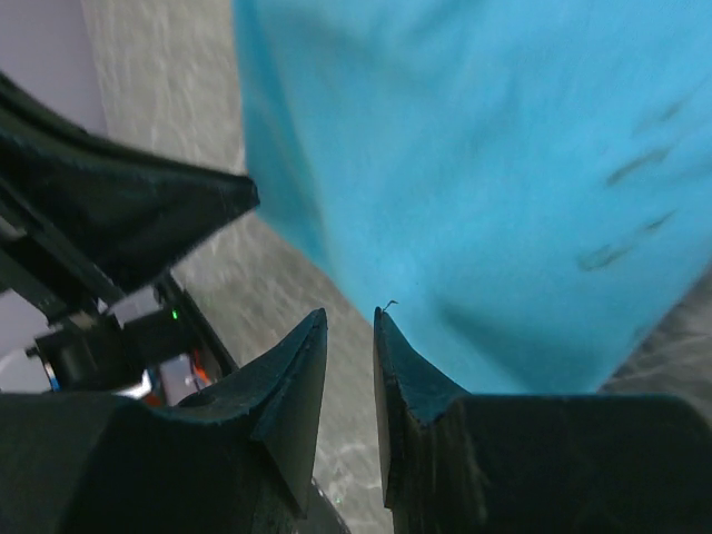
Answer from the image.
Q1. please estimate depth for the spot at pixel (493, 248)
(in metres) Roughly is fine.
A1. 0.14

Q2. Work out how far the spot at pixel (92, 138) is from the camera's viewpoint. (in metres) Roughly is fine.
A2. 0.20

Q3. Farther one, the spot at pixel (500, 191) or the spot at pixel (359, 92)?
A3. spot at pixel (359, 92)

